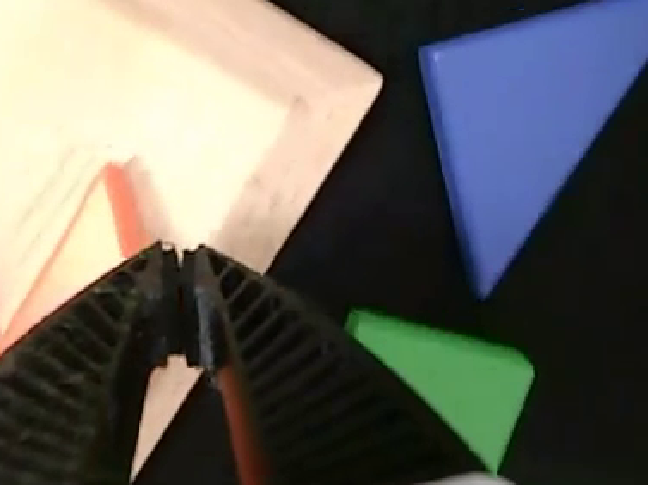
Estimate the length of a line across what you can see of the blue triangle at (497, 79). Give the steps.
Physical size: about 3.4 cm
Edges: (443, 42), (592, 144)
Apparent size = sqrt((592 - 443)^2 + (144 - 42)^2) = 181 px
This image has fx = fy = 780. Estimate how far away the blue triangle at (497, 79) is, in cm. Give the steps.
Distance = focal length * physical size / apparent size = 780 * 3.4 / 181 = 14.7 cm
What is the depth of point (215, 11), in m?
0.134
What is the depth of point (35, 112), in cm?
13.9
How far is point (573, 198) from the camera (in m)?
0.150
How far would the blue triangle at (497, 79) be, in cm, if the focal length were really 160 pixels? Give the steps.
Distance = focal length * physical size / apparent size = 160 * 3.4 / 181 = 3.0 cm
